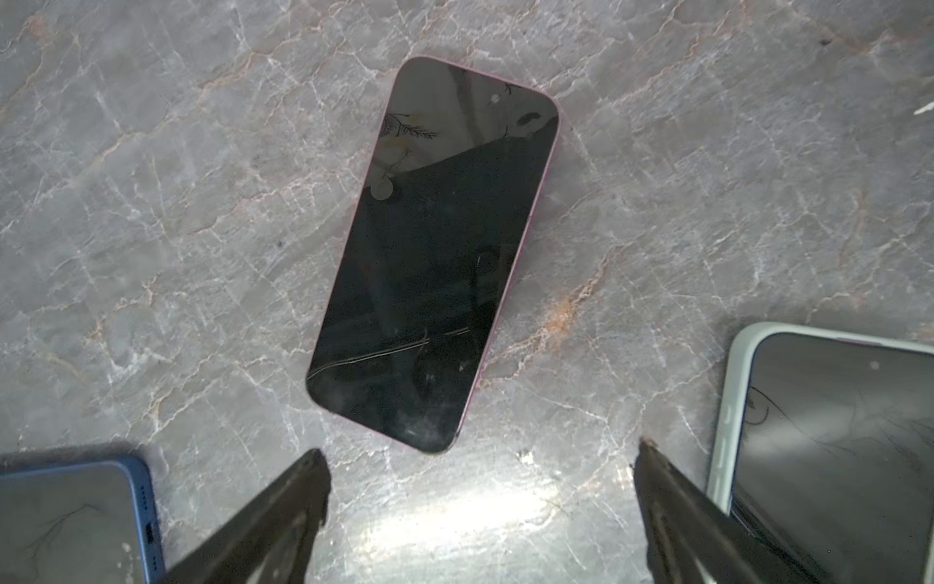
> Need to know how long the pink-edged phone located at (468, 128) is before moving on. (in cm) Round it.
Looks like 15 cm.
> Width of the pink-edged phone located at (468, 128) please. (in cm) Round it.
7 cm or so.
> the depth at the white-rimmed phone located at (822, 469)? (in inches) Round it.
Depth: 5 in.
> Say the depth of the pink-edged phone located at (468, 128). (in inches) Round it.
Close to 5 in.
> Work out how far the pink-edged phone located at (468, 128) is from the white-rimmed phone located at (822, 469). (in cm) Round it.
~18 cm
